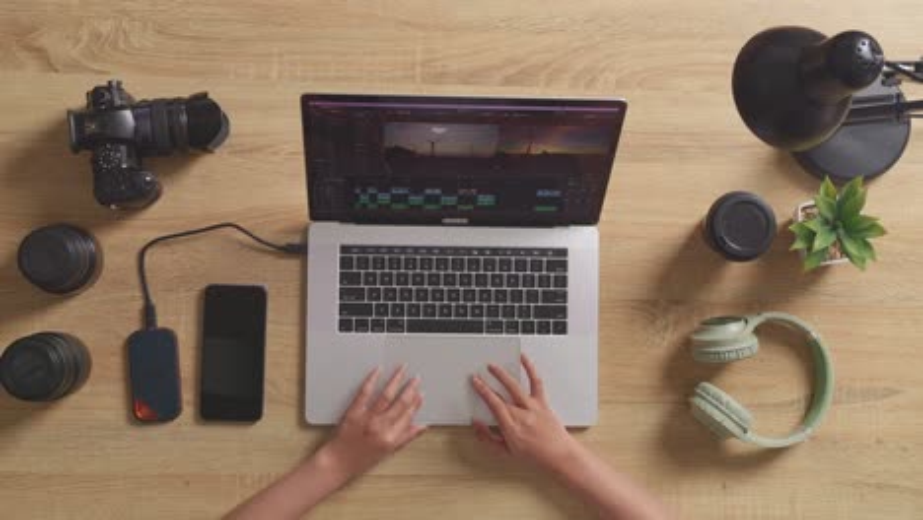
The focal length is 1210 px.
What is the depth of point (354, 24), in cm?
147.7
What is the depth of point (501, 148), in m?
1.349
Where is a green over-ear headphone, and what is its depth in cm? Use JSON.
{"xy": [742, 347], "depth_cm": 140.6}
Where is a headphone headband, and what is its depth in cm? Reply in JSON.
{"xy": [819, 383], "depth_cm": 146.0}
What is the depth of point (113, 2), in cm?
146.2
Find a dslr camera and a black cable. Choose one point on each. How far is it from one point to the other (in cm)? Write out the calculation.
Dslr camera: at (139, 138), depth ≈ 138.8 cm
Black cable: at (190, 233), depth ≈ 144.8 cm
Difference across the image ≈ 11.6 cm
Depth difference = 144.8 - 138.8 = 6.0 cm
Straight-line distance = √(difference across the image² + depth difference²) = √(11.6² + 6.0²) = 13.1 cm
